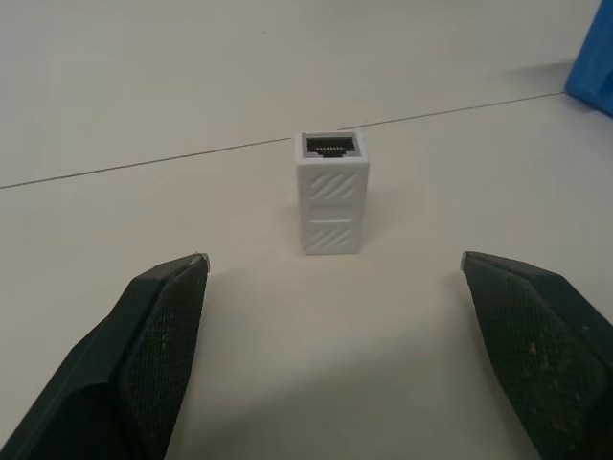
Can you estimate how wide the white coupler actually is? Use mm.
~19 mm
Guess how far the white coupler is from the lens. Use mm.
~105 mm
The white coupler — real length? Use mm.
~38 mm
